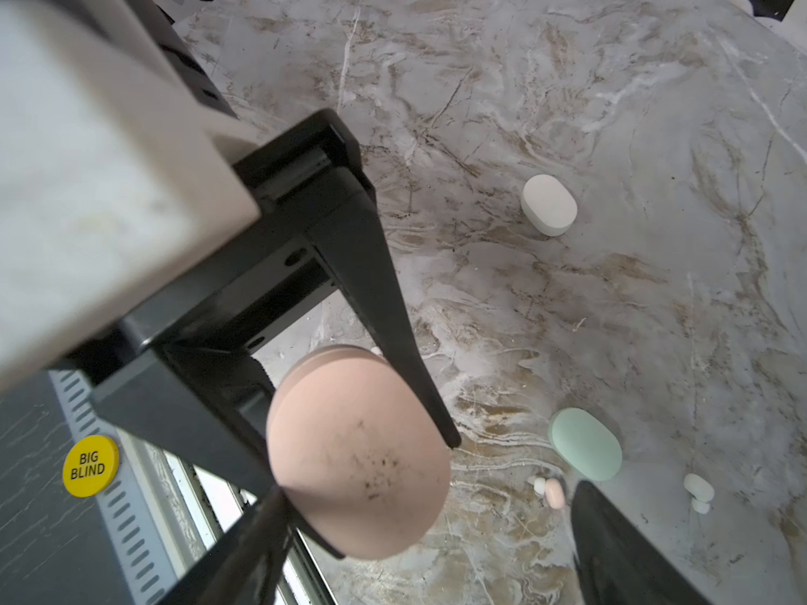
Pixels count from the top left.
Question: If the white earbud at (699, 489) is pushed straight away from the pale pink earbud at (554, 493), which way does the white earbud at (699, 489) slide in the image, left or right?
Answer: right

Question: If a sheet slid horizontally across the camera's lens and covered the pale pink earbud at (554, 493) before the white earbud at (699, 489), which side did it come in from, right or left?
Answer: left

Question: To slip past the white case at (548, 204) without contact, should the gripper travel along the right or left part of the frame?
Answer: left

